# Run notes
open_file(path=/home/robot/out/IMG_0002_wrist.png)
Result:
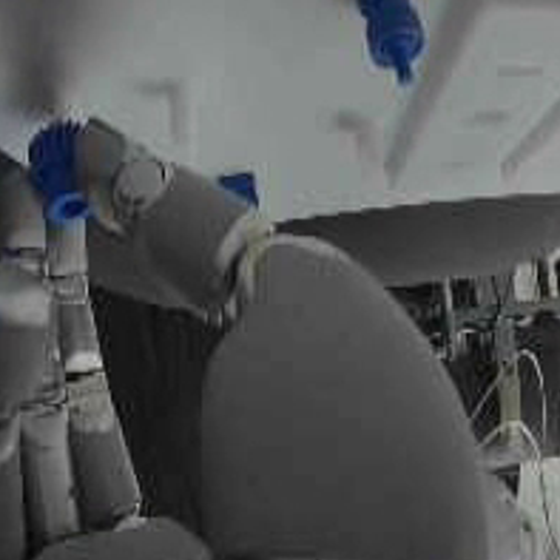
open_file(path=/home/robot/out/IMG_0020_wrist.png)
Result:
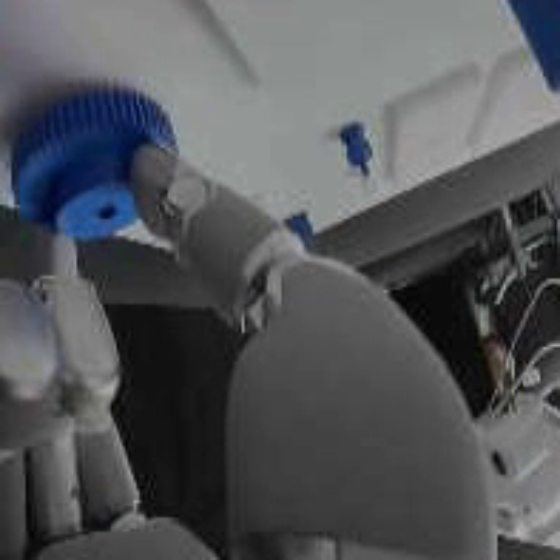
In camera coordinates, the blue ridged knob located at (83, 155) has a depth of 107mm.
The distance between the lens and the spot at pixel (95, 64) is 96mm.
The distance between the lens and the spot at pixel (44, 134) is 97mm.
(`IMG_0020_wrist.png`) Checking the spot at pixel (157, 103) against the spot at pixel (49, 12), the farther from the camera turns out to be the spot at pixel (157, 103).
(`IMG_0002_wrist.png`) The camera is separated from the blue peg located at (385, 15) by 86mm.
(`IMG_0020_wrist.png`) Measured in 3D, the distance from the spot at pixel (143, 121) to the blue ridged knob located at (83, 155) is 21mm.
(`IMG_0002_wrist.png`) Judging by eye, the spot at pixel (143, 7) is 83mm from the camera.
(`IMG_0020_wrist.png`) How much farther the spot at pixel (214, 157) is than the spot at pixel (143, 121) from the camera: 64mm.
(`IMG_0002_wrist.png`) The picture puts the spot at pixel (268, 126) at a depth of 148mm.
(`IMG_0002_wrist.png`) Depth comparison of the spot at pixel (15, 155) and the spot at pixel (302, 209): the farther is the spot at pixel (302, 209).
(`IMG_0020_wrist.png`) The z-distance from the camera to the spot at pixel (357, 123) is 195mm.
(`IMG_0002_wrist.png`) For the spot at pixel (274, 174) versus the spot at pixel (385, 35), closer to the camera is the spot at pixel (385, 35).
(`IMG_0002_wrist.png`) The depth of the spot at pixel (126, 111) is 121mm.
